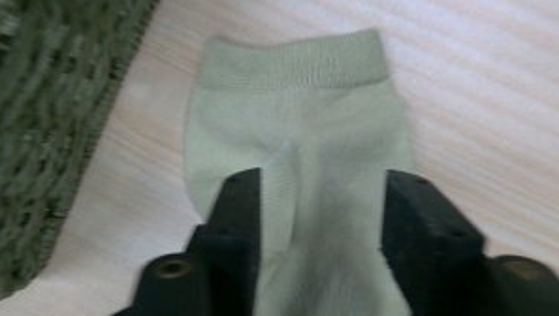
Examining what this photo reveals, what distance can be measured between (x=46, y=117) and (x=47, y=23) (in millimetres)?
29

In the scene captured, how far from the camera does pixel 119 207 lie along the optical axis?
0.157 meters

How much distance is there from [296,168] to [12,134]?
0.087m

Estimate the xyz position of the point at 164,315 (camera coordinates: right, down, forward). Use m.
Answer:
(-0.017, 0.023, 0.058)

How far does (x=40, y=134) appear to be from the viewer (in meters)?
0.121

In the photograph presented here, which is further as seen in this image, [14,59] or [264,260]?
[264,260]

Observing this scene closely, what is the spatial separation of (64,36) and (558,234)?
0.563 feet

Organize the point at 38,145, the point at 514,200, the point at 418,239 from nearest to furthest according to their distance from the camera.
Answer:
the point at 418,239 → the point at 38,145 → the point at 514,200

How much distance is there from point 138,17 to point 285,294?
112 millimetres

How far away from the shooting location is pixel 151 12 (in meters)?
0.148

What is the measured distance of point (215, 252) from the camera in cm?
7.3

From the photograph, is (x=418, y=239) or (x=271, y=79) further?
(x=271, y=79)

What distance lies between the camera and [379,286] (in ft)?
0.490

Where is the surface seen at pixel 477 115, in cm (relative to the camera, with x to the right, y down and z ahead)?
(7.0, -1.5, 14.4)

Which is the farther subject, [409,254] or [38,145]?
[38,145]

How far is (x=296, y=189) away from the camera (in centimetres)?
15.0

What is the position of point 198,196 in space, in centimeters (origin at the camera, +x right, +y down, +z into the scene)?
(-3.0, 1.5, 15.3)

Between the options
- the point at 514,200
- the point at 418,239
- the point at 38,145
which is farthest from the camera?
the point at 514,200

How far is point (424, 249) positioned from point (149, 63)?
119 mm

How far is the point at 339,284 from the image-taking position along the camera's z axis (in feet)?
0.494

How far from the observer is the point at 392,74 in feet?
0.477

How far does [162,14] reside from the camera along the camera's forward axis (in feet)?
0.496

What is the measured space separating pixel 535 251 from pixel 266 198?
10.0cm
